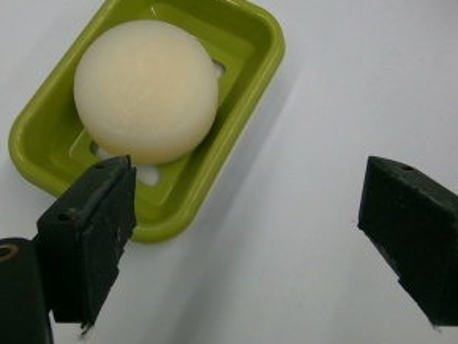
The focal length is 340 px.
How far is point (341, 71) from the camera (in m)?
0.210
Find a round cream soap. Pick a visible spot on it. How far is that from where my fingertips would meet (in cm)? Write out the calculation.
Where the fingertips would meet: at (247, 179), depth ≈ 11.4 cm
Round cream soap: at (146, 90), depth ≈ 15.0 cm
Ahead = object depth − fingertip depth = 15.0 − 11.4 = 3.6 cm
Right of the fingertips ≈ -4.1 cm
Down from the fingertips ≈ -3.6 cm
Distance = √(ahead² + right² + down²) = √(3.6² + (-4.1)² + (-3.6)²) = 6.5 cm
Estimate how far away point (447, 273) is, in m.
0.068
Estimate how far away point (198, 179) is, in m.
0.152
